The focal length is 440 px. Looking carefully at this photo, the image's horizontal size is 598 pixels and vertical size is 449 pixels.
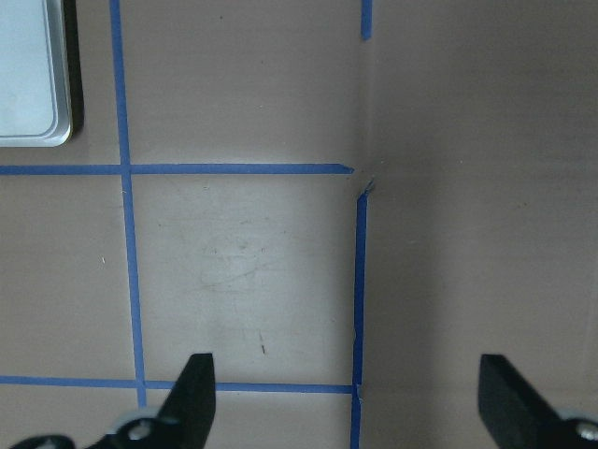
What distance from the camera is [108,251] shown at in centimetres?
44.7

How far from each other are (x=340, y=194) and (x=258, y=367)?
0.666ft

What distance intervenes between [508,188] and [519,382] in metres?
0.345

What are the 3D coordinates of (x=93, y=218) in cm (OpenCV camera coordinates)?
(-21.5, -0.5, 44.1)

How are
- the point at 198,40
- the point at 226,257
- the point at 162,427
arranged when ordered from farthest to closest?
the point at 226,257, the point at 198,40, the point at 162,427

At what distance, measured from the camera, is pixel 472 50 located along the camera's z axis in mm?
399

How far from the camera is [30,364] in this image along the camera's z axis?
1.556 ft

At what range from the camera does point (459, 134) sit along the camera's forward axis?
1.357 feet

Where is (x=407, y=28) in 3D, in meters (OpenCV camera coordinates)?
(0.092, -0.177, 0.398)

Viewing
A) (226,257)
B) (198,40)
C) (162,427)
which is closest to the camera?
(162,427)

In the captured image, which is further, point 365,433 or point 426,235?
point 365,433

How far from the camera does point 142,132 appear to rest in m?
0.424

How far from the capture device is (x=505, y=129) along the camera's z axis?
0.411 meters

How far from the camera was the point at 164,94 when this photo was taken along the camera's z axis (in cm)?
41.7

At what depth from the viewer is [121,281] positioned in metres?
0.453

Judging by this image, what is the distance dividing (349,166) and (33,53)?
30.9cm

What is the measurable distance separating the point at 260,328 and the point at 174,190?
16.6 centimetres

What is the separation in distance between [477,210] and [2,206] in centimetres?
47.6

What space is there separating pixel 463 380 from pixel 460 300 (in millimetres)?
88

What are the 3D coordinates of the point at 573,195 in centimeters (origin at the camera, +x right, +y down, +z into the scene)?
(25.9, -2.6, 42.3)

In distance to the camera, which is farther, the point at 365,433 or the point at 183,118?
the point at 365,433

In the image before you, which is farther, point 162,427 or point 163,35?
point 163,35

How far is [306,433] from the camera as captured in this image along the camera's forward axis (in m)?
0.476
